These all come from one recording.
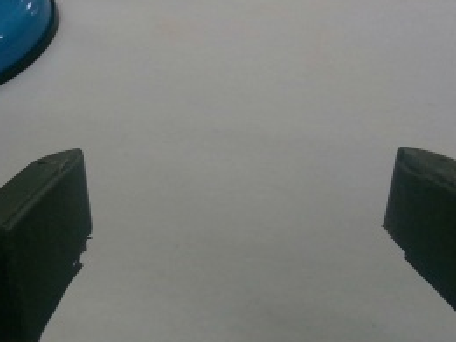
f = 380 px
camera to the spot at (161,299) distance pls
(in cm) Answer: About 15.2 cm from the camera.
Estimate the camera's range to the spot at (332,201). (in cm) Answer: It's 17.6 cm away.
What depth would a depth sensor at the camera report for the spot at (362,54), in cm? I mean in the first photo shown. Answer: I'd say 23.4 cm.
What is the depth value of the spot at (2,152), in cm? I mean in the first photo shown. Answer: Roughly 20.2 cm.
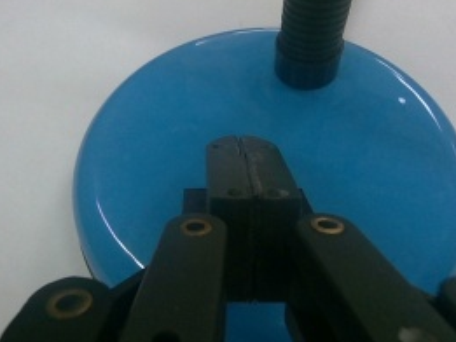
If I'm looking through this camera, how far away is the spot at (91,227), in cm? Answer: I'd estimate 11.8 cm.
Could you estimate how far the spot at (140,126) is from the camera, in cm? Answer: The depth is 13.6 cm.
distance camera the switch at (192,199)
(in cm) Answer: Roughly 9.9 cm from the viewpoint.
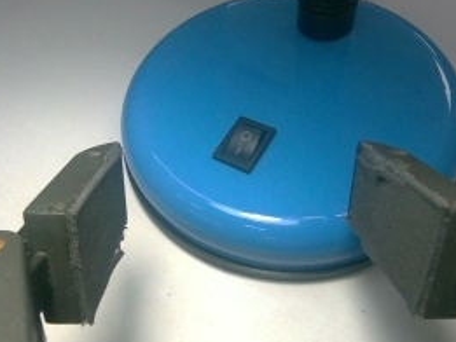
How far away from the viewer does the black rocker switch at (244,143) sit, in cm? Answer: Looks like 13.7 cm.
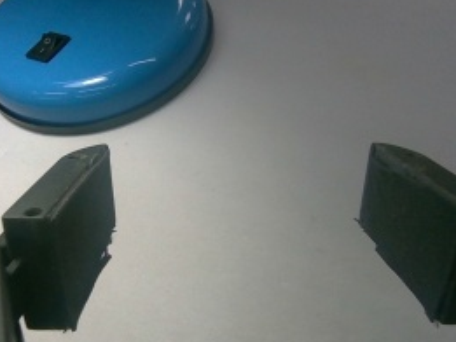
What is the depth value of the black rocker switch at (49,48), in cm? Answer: 19.9 cm.
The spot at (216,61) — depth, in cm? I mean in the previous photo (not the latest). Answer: About 16.1 cm.
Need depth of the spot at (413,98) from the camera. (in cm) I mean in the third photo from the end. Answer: Depth: 14.2 cm.
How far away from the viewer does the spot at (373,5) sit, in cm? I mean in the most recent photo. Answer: Estimated at 23.3 cm.
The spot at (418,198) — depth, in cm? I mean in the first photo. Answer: Its depth is about 8.8 cm.
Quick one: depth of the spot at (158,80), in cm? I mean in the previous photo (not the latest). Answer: Its depth is about 15.8 cm.
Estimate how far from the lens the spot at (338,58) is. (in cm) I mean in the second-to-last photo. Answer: Roughly 15.7 cm from the viewpoint.
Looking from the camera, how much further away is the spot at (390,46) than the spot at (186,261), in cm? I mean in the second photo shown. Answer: The spot at (390,46) is 13.0 cm farther back.
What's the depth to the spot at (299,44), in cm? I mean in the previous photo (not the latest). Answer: It's about 16.3 cm away.
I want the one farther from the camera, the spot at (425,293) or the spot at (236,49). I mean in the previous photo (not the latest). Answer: The spot at (236,49) is more distant.
